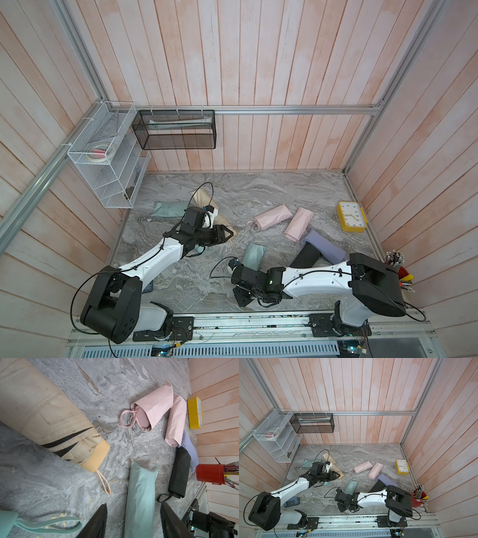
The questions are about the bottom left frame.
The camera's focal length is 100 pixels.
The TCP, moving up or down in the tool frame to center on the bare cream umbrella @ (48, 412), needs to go 73 millimetres up.
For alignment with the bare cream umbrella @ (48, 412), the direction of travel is left.
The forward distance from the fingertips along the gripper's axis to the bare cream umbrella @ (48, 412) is 47 millimetres.
